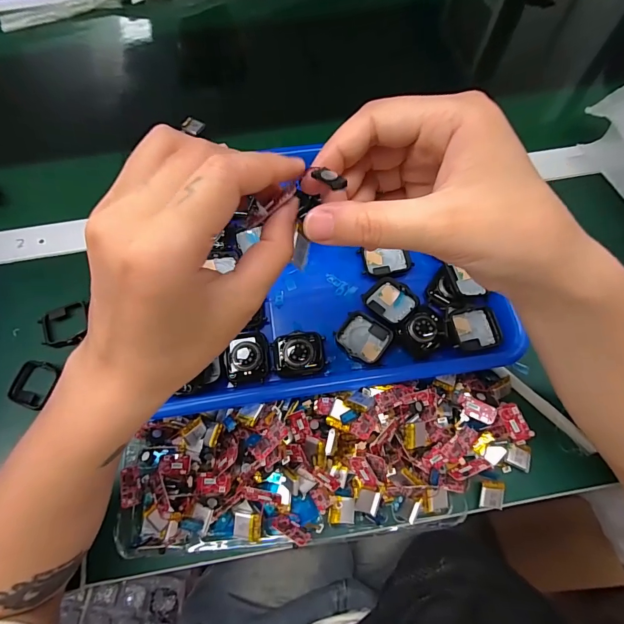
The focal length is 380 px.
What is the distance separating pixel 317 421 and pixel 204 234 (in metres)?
0.209

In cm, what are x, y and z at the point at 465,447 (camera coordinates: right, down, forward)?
(11.9, 10.5, 29.7)

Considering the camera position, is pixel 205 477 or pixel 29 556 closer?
pixel 29 556

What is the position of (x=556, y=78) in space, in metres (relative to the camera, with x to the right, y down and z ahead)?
(0.980, -0.934, 1.534)

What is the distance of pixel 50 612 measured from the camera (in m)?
0.250

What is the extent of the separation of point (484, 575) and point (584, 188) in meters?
0.403

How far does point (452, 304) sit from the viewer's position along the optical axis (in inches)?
12.98

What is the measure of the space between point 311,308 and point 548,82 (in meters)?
1.793

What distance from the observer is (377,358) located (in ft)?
1.050

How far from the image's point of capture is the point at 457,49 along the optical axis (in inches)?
63.83

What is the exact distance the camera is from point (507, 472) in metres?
0.307

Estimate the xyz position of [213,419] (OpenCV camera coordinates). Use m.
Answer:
(-0.081, 0.088, 0.315)

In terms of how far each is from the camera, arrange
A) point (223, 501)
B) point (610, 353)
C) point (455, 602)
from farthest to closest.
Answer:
point (455, 602) > point (223, 501) > point (610, 353)

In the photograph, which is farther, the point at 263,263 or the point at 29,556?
the point at 29,556

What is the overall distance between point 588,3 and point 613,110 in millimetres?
1471

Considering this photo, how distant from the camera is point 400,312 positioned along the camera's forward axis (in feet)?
1.085

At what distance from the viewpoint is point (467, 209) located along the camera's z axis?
0.494 feet

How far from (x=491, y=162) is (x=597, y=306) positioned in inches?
3.43

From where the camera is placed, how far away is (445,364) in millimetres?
318

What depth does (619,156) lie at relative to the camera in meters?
0.370

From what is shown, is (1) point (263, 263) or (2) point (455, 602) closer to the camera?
(1) point (263, 263)

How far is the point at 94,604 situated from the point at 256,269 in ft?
2.889

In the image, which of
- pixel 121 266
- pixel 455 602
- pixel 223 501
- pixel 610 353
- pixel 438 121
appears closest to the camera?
pixel 121 266
